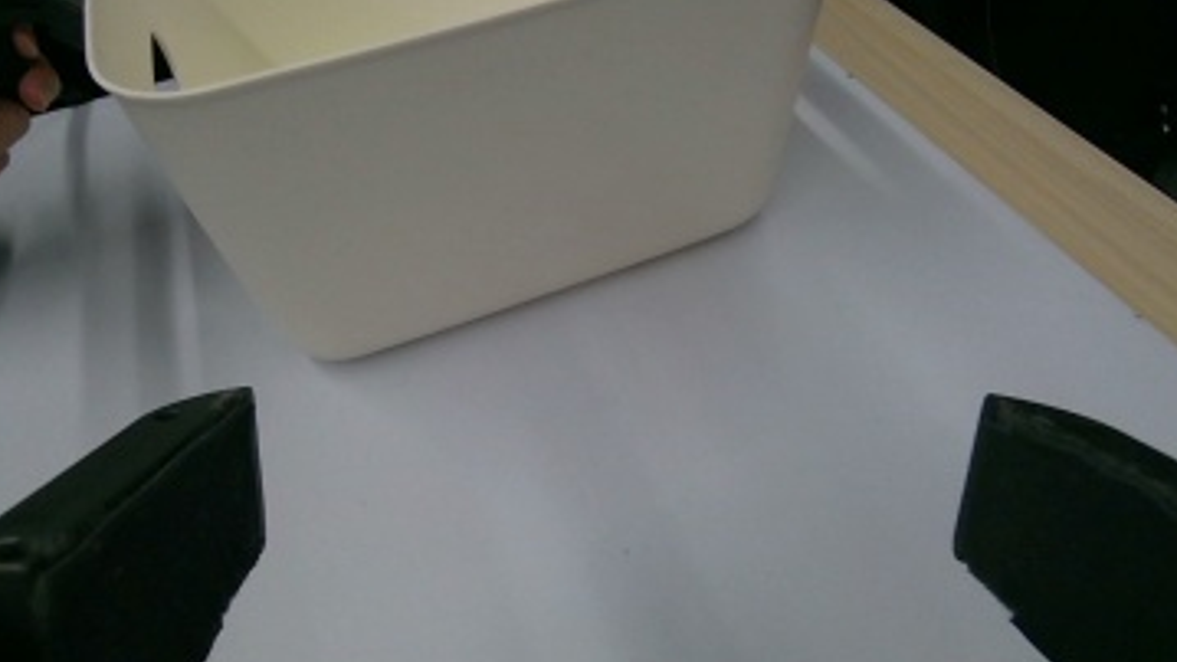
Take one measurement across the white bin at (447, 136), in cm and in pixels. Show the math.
Physical size ~ 23.9 cm
Edges: (162, 162), (775, 162)
Apparent size = 775 - 162 = 613 px
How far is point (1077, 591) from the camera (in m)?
0.07
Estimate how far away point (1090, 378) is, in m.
0.29
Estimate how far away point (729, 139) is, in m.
0.29
